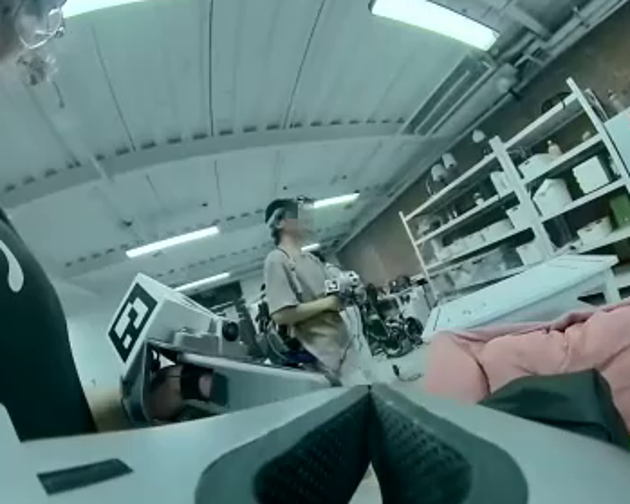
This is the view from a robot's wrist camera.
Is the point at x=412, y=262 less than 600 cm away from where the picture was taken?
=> Yes.
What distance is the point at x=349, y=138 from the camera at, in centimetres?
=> 314.7 cm, roughly.
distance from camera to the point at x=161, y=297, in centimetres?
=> It's about 19.1 cm away.
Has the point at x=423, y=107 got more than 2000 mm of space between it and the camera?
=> Yes.
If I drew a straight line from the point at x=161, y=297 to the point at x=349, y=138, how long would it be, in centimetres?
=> It's about 331.5 cm.
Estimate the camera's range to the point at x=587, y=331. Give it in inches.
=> It's roughly 12.2 in from the lens.
